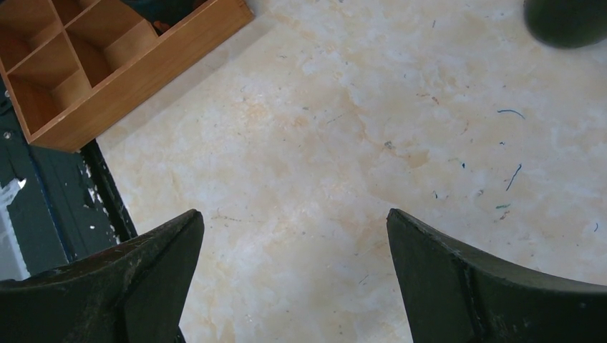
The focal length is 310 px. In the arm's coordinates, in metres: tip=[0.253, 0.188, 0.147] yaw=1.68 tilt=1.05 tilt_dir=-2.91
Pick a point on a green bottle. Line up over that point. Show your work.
Green bottle: pixel (565, 21)
Going straight down, the gripper lands at: (329, 220)
Gap right in the picture ≈ 0.182 m
Gap up in the picture ≈ 0.144 m
Picture right, in the arm's axes = (cos(yaw), sin(yaw)) = (cos(1.68), sin(1.68)) = (-0.109, 0.994)
Picture up, in the arm's axes = (-sin(yaw), cos(yaw)) = (-0.994, -0.109)
Move = gap right × picture right + gap up × picture up = 0.182 × (-0.109, 0.994) + 0.144 × (-0.994, -0.109) = (-0.163, 0.165) m
Target = tip + move = (0.253, 0.188) + (-0.163, 0.165) = (0.090, 0.353) m
Distance to move = √((-0.163)² + 0.165²) = 0.232 m
Lined up already (within 0.02 m)? 0.232 ≥ 0.02, so no
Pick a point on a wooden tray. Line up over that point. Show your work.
Wooden tray: pixel (87, 58)
Going straight down, the gripper lands at: (329, 220)
Gap right in the picture ≈ -0.249 m
Gap up in the picture ≈ 0.167 m
Picture right, in the arm's axes = (cos(yaw), sin(yaw)) = (cos(1.68), sin(1.68)) = (-0.109, 0.994)
Picture up, in the arm's axes = (-sin(yaw), cos(yaw)) = (-0.994, -0.109)
Move = gap right × picture right + gap up × picture up = -0.249 × (-0.109, 0.994) + 0.167 × (-0.994, -0.109) = (-0.139, -0.266) m
Target = tip + move = (0.253, 0.188) + (-0.139, -0.266) = (0.114, -0.078) m
Distance to move = √((-0.139)² + (-0.266)²) = 0.300 m
Lined up already (within 0.02 m)? 0.300 ≥ 0.02, so no
